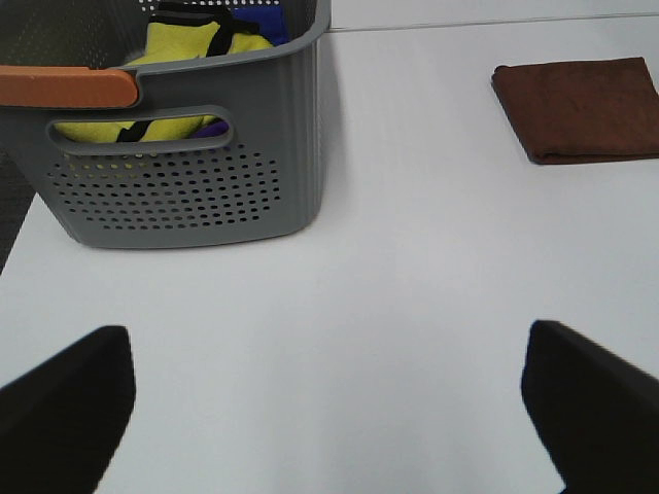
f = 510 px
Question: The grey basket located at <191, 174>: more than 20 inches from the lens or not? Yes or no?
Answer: no

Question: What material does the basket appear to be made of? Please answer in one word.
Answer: Plastic

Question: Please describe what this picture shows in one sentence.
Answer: A grey perforated basket with an orange handle, holding yellow, black, blue and purple items, stands on a white surface with a folded dark brown cloth to its right, while two dark gripper fingers are visible at the lower corners.

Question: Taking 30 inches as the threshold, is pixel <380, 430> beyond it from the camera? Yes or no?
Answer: no

